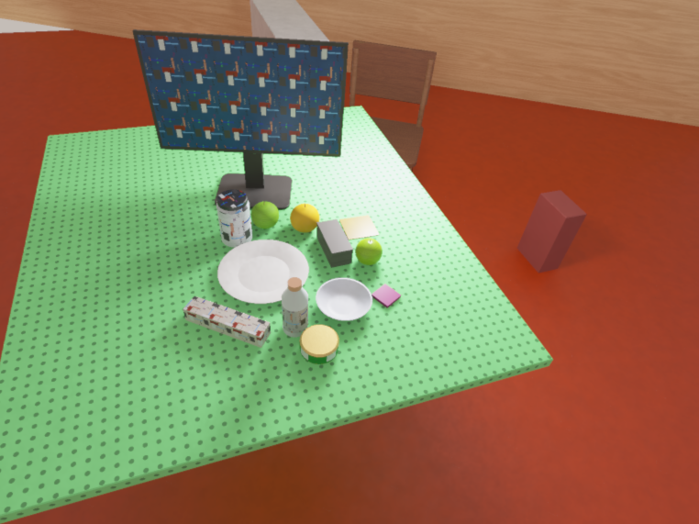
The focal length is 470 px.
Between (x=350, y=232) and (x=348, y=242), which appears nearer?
(x=348, y=242)

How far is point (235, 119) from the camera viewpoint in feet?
4.11

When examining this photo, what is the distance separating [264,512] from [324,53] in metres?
1.41

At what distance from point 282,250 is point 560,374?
1.43 meters

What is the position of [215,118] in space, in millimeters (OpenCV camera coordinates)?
(-360, -383, 1249)

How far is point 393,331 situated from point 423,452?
860 mm

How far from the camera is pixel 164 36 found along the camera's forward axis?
1.10m

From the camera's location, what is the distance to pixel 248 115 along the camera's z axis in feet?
4.08

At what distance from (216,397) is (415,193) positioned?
873 mm

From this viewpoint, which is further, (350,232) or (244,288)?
(350,232)

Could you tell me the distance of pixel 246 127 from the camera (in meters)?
1.27

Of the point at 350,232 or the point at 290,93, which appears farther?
the point at 350,232

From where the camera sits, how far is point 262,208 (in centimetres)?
125.7

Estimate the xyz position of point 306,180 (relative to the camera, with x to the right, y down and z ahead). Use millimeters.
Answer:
(-136, -260, 1487)

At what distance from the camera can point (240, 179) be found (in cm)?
144.9

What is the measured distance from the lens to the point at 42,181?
4.554ft

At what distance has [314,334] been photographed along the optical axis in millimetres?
1011

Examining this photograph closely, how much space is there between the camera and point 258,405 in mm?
921

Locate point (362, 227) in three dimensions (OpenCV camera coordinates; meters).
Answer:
(0.037, -0.099, 1.334)

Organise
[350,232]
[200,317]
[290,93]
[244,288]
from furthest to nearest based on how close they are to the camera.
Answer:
[350,232] > [290,93] > [244,288] > [200,317]

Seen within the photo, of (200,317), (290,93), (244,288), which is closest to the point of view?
(200,317)

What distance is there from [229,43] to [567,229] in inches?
71.09

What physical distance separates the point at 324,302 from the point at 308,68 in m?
0.58
